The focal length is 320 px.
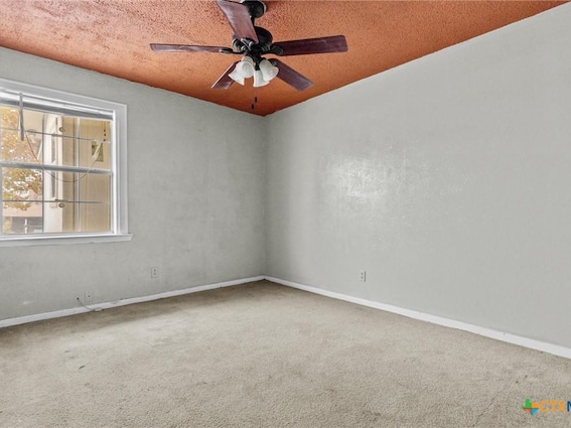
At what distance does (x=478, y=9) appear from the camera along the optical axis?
8.09 ft

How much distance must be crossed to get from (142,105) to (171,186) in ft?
3.42

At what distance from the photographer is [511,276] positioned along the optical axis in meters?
2.69

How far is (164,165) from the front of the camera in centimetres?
413

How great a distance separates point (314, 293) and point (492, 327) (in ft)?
6.85

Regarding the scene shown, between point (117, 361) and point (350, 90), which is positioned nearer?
point (117, 361)

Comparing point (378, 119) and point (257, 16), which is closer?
point (257, 16)

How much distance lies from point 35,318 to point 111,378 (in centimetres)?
173

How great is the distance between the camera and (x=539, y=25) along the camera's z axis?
2.56 m

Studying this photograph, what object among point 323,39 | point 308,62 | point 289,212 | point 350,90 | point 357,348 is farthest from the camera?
point 289,212

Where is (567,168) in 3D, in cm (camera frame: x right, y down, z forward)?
(210, -34, 242)

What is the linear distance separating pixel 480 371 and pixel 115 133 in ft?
13.7

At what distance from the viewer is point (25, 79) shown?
3.16 m

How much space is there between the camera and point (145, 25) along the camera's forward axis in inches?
104

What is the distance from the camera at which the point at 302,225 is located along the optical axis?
4.58m

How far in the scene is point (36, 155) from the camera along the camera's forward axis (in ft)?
10.8

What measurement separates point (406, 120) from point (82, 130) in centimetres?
358

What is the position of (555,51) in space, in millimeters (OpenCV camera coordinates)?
(2071, -1245, 2488)

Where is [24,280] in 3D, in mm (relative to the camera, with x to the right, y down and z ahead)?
(-2542, 647, 3148)

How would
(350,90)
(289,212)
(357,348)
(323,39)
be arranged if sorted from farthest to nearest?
(289,212), (350,90), (357,348), (323,39)

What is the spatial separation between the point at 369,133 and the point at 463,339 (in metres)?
2.32

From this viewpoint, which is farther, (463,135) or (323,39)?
(463,135)

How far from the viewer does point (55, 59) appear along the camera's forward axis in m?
3.30
